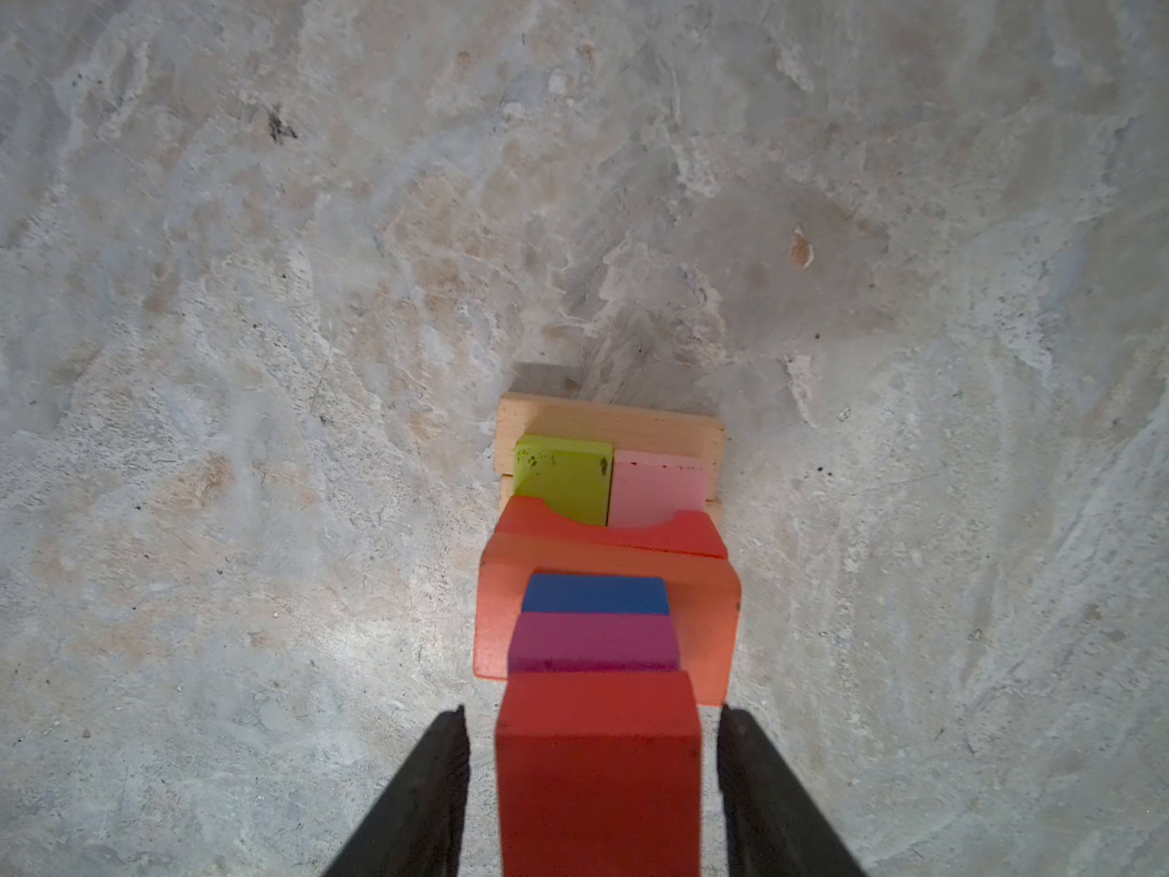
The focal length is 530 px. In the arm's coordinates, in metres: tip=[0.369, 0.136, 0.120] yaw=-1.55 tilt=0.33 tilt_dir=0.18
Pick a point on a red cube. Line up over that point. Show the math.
Red cube: at (599, 758)
Spot straight below the gripper: (584, 745)
Offset right in the image ≈ 0.003 m
Offset up in the image ≈ 0.010 m, ignoring height (the point only appears below the landing spot because of the viewpoint)
Image right, in the arm's axes = (cos(yaw), sin(yaw)) = (cos(-1.55), sin(-1.55)) = (0.021, -1.000)
Image up, in the arm's axes = (-sin(yaw), cos(yaw)) = (1.000, 0.021)
Move = offset right × image right + offset up × image up = 0.003 × (0.021, -1.000) + 0.010 × (1.000, 0.021) = (0.010, -0.003) m
Goal = tip + move = (0.369, 0.136) + (0.010, -0.003) = (0.379, 0.133) m
Distance to move = √(0.010² + (-0.003)²) = 0.010 m
Lined up to begin with (within 0.02 m)? 0.010 < 0.02, so yes
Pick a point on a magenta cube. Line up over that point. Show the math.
Magenta cube: at (592, 640)
Spot straight below the gripper: (584, 745)
Offset right in the image ≈ 0.001 m
Offset up in the image ≈ 0.016 m
Image right, in the arm's axes = (cos(yaw), sin(yaw)) = (cos(-1.55), sin(-1.55)) = (0.021, -1.000)
Image up, in the arm's axes = (-sin(yaw), cos(yaw)) = (1.000, 0.021)
Move = offset right × image right + offset up × image up = 0.001 × (0.021, -1.000) + 0.016 × (1.000, 0.021) = (0.016, -0.001) m
Goal = tip + move = (0.369, 0.136) + (0.016, -0.001) = (0.385, 0.135) m
Distance to move = √(0.016² + (-0.001)²) = 0.016 m
Lined up to begin with (within 0.02 m)? 0.016 < 0.02, so yes
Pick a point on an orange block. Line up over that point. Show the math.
Orange block: at (705, 627)
Spot straight below the gripper: (584, 745)
Offset right in the image ≈ 0.026 m
Offset up in the image ≈ 0.006 m
Image right, in the arm's axes = (cos(yaw), sin(yaw)) = (cos(-1.55), sin(-1.55)) = (0.021, -1.000)
Image up, in the arm's axes = (-sin(yaw), cos(yaw)) = (1.000, 0.021)
Move = offset right × image right + offset up × image up = 0.026 × (0.021, -1.000) + 0.006 × (1.000, 0.021) = (0.007, -0.026) m
Goal = tip + move = (0.369, 0.136) + (0.007, -0.026) = (0.376, 0.110) m
Distance to move = √(0.007² + (-0.026)²) = 0.027 m
Lined up to begin with (within 0.02 m)? 0.027 ≥ 0.02, so no
